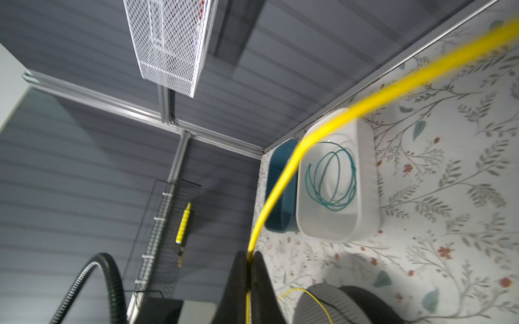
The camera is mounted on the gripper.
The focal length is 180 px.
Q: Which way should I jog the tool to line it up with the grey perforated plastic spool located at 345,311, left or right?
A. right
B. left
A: A
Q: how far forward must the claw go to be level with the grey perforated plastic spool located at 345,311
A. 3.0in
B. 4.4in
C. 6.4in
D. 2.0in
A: A
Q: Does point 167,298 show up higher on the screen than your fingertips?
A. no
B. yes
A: A
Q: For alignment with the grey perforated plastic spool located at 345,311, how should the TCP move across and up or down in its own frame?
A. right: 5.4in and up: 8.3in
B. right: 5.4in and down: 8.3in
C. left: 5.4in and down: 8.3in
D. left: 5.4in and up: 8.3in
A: B
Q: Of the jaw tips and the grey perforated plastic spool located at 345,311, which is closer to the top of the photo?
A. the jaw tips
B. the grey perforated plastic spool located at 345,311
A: A
